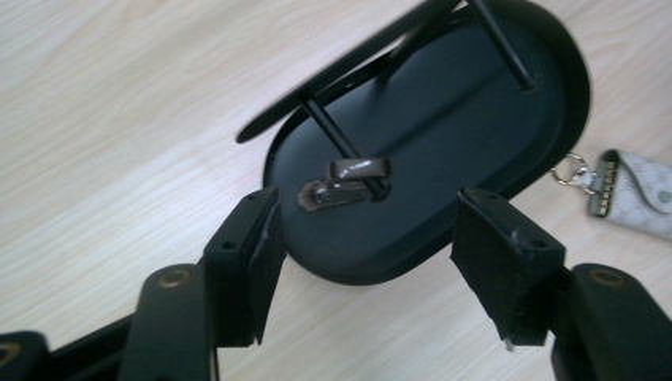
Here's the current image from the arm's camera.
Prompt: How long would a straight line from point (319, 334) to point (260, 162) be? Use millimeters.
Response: 149 mm

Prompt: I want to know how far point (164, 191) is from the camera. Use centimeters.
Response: It's roughly 27.3 cm from the lens.

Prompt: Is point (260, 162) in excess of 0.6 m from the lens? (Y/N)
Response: N

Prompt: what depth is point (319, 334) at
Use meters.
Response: 0.284 m or so.

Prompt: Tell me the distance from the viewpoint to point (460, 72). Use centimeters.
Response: That's 30.1 cm.

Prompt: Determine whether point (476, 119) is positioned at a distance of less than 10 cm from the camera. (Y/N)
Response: N

